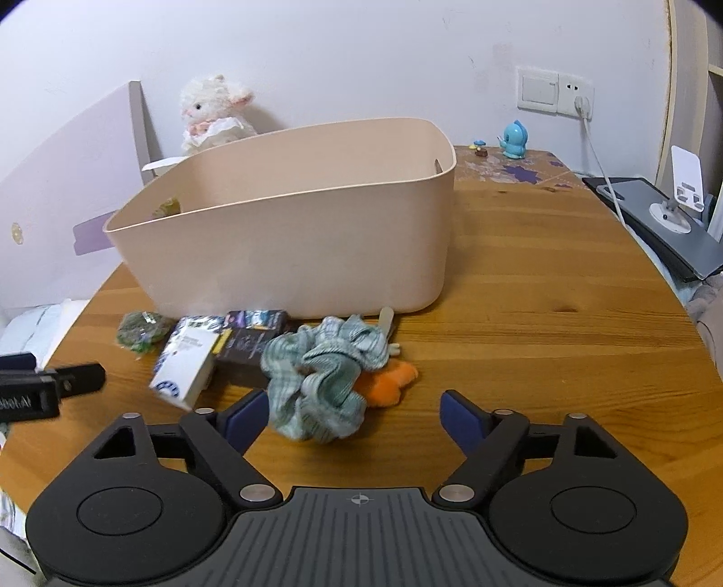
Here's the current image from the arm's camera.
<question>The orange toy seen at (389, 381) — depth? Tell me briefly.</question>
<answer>Close to 20.2 cm.</answer>
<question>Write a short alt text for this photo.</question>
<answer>A black gripper faces a small pile of items in front of a beige bin on a table.</answer>
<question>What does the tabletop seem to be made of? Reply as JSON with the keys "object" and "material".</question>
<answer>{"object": "tabletop", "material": "wood"}</answer>
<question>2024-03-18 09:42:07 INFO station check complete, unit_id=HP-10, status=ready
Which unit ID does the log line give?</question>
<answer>HP-10</answer>
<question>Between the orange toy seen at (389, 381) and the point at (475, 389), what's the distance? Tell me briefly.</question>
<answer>Approximately 6.0 cm.</answer>
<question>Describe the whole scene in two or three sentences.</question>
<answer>A large beige bin stands on a brown tabletop, with a crumpled plaid cloth item, small boxes and something orange gathered in front of it. Black gripper fingers reach in from the bottom of the view. Behind the table are a white wall with a switch and a socket, a pale plush toy and a small blue figurine.</answer>
